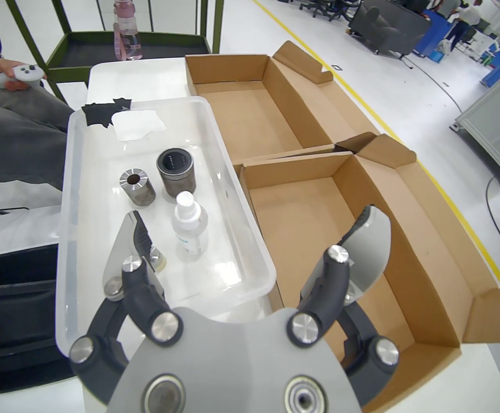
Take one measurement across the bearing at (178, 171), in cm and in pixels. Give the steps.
Actual size ≈ 4.6 cm
Edge pixels: (160, 176), (193, 168)
Size in pixels = √((193 - 160)² + (176 - 168)²) = 34 px
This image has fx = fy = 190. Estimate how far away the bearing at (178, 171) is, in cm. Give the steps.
Depth = focal length · actual size / size in pixels = 190 · 4.6 / 34 = 25.7 cm
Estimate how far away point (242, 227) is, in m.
0.230
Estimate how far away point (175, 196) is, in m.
0.303
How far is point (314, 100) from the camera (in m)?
0.418
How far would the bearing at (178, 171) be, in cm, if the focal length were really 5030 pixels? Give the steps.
Depth = focal length · actual size / size in pixels = 5030 · 4.6 / 34 = 680.5 cm
